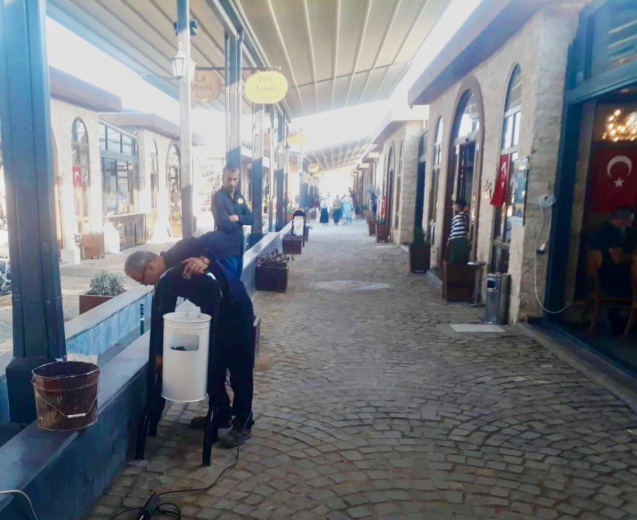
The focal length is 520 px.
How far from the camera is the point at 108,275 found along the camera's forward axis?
600cm

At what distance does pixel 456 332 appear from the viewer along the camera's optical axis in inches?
253

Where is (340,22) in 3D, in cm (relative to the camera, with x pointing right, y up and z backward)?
(38, 409, -898)

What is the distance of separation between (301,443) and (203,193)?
24.0 m

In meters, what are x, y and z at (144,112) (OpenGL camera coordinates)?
(-5.30, 4.49, -15.88)

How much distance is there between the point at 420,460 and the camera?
133 inches

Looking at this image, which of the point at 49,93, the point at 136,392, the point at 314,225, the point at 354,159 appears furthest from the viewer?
the point at 354,159

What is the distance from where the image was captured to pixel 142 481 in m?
3.07

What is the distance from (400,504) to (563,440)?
4.84ft

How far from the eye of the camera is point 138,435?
3.25 m

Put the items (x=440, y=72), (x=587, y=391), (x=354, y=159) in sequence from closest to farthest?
(x=587, y=391) → (x=440, y=72) → (x=354, y=159)

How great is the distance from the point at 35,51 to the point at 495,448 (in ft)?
12.0

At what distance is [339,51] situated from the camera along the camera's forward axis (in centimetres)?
1067

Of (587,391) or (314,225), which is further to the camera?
(314,225)

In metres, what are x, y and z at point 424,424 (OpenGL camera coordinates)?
(0.79, -1.23, -3.90)

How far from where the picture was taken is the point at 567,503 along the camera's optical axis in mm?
2938

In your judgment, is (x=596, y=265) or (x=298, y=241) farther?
(x=298, y=241)

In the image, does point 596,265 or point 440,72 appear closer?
point 596,265

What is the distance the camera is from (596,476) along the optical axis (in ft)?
10.6

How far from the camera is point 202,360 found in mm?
3271

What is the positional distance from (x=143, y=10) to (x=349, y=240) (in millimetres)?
11858

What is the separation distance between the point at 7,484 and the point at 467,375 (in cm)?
387

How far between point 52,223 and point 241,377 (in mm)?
1526
